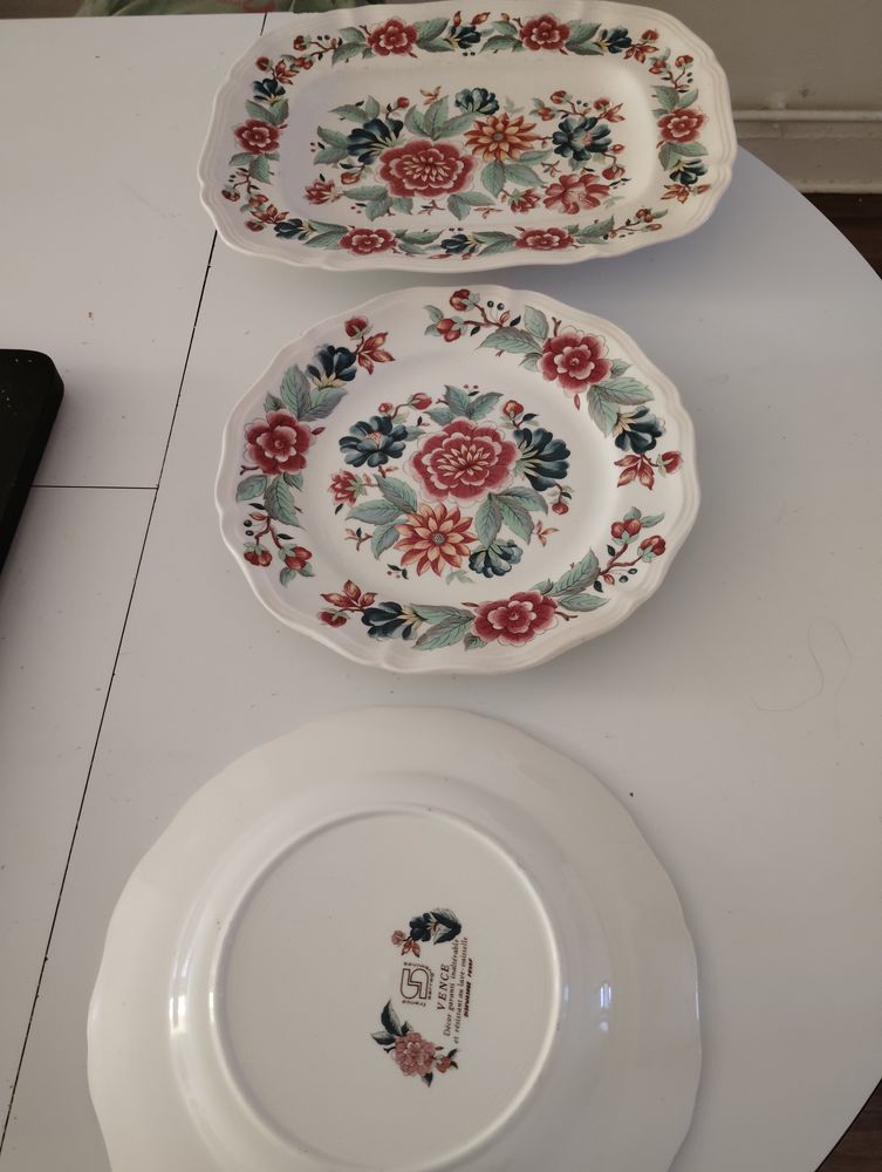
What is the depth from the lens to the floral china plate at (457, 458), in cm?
51.0
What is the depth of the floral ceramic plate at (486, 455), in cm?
51.0
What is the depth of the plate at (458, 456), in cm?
51.0
